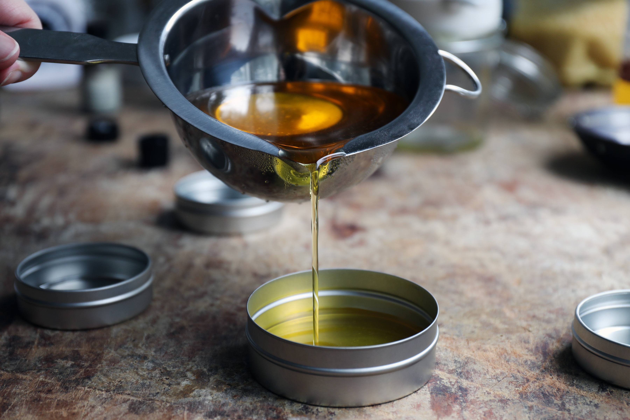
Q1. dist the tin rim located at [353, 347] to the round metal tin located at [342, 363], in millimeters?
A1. 7

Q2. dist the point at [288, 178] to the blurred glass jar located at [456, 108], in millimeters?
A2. 271

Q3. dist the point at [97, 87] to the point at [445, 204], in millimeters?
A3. 279

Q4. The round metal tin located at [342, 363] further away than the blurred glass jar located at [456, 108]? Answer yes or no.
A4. No.

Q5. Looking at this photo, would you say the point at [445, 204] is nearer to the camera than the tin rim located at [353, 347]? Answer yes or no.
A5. No.

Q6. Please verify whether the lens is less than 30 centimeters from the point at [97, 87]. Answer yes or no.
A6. No.

